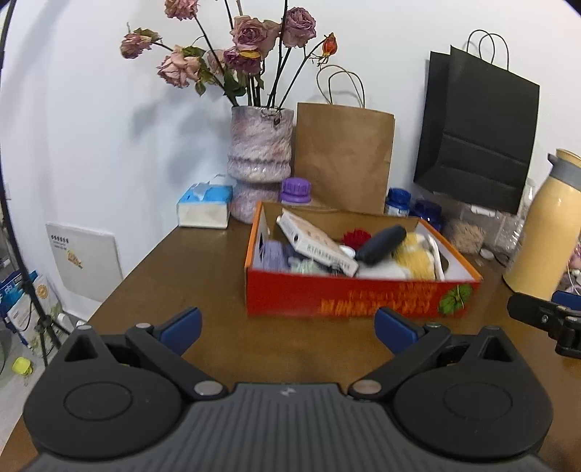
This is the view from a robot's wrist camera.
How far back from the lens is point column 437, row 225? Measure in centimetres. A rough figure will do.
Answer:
around 55 cm
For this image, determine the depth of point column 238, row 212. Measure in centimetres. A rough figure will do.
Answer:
around 56 cm
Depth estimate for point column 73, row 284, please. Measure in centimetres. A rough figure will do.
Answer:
around 88 cm
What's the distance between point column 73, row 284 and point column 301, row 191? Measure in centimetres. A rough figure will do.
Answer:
around 105 cm
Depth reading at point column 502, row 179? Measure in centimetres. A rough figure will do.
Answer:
around 44 cm
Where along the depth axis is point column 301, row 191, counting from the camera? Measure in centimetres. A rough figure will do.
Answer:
around 51 cm
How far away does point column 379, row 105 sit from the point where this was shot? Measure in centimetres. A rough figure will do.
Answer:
around 52 cm
